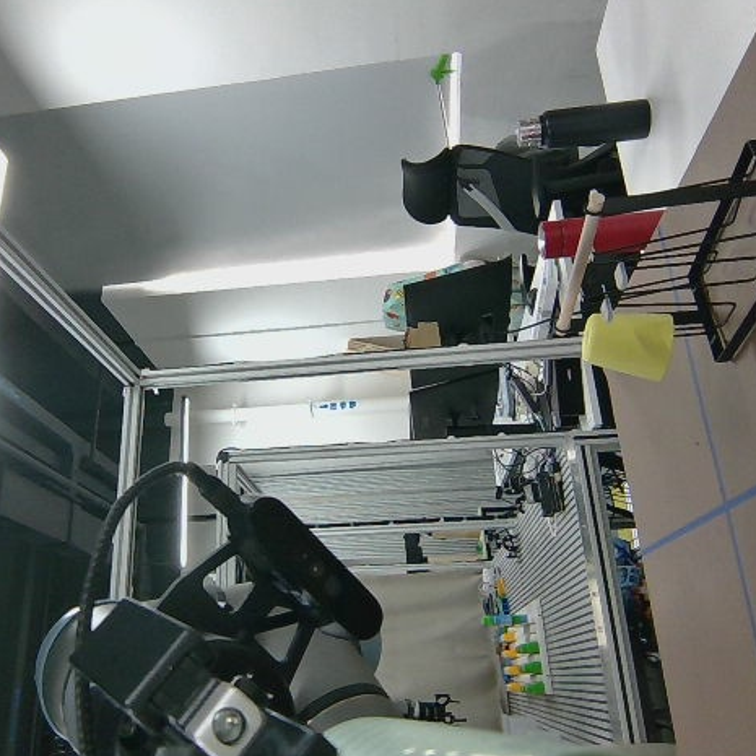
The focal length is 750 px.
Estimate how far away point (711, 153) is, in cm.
86.7
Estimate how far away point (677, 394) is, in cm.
104.7
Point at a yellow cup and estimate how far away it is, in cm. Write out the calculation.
Position in the image: (633, 345)
Endpoints: (628, 314), (628, 373)
Span in pixels = 373 − 314 = 59 px
True span ≈ 6.6 cm
Distance = focal length × true span / span in pixels = 750 × 6.6 / 59 = 83.9 cm
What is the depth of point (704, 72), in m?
1.098
